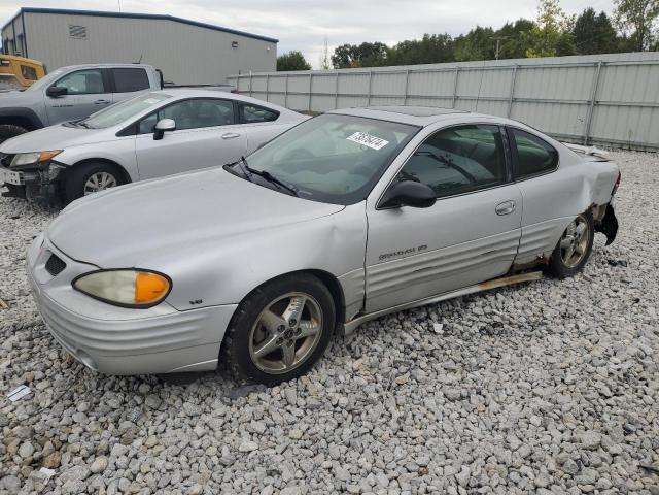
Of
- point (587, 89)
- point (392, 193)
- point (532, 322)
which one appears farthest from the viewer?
point (587, 89)

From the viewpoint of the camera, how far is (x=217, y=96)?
6695 millimetres

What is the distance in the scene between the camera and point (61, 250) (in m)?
2.80

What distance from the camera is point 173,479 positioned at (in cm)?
234

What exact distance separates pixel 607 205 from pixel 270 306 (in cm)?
349

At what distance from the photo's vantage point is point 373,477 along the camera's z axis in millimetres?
2375

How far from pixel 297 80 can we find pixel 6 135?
17.4m

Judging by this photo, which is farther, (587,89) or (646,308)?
(587,89)

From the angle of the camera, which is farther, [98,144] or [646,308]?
[98,144]

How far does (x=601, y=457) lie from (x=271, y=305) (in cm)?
178

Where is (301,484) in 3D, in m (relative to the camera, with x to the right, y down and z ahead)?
(-0.12, 1.04, 2.34)

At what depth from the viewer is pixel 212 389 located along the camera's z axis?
2.91 meters

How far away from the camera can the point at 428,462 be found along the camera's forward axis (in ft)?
8.18

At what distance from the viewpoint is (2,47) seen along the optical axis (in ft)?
123

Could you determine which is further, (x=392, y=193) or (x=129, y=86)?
(x=129, y=86)

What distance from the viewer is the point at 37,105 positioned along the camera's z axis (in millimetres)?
8758

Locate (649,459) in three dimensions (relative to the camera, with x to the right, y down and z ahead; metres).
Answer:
(1.53, 1.01, 2.55)

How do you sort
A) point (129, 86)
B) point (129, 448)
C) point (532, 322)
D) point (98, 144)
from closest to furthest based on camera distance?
point (129, 448), point (532, 322), point (98, 144), point (129, 86)

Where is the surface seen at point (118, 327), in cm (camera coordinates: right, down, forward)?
(-96, 37, 244)

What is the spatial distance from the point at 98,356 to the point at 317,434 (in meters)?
1.12

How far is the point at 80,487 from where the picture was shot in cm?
227

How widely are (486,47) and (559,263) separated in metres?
67.0

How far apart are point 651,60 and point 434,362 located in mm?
12383
